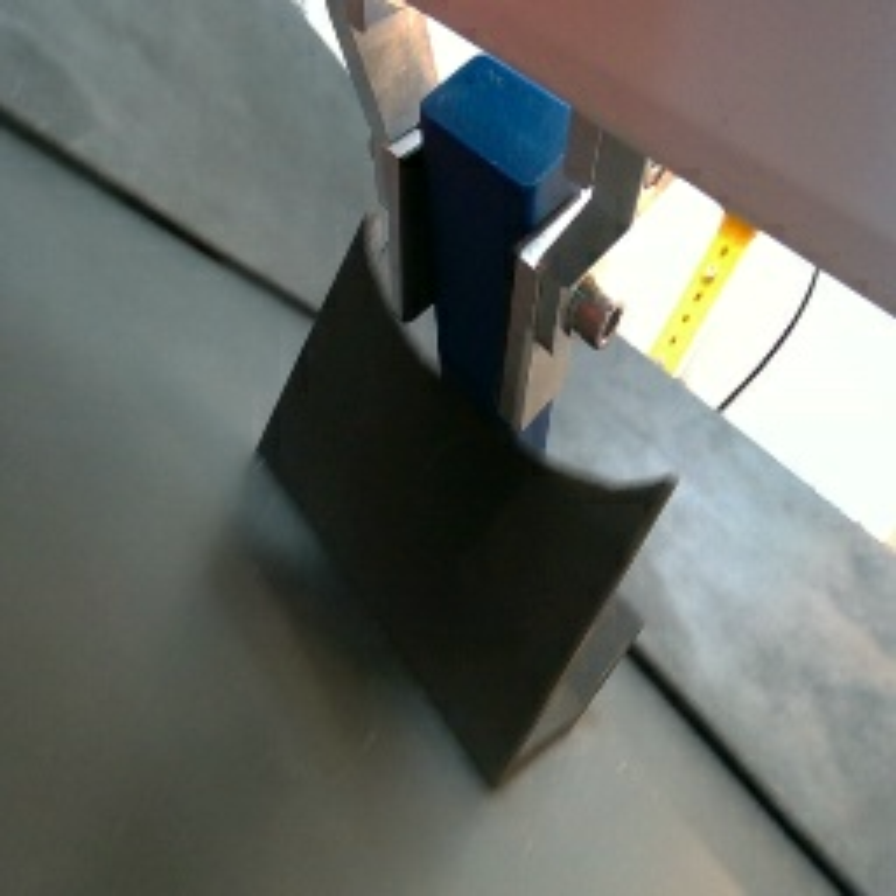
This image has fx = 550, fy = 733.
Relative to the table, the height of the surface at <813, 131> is 10 cm.
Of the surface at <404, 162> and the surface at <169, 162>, the surface at <169, 162> is lower.
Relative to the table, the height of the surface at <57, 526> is 0 cm.
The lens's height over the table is 7 cm.
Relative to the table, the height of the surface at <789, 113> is 10 cm.
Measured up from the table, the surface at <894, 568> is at 13 cm.
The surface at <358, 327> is 5 cm above the table.
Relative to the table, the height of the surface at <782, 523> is 11 cm.
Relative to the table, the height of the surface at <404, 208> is 8 cm.
